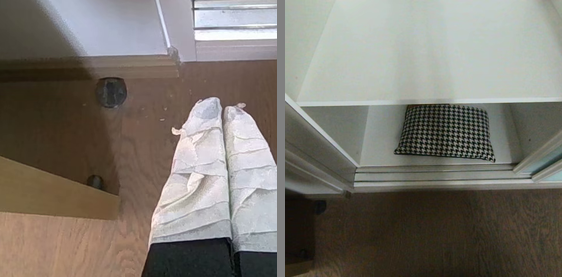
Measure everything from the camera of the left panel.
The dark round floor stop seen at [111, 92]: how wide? The dark round floor stop seen at [111, 92]: about 6.3 centimeters.
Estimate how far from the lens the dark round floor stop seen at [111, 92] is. Depth: 74.9 centimeters.
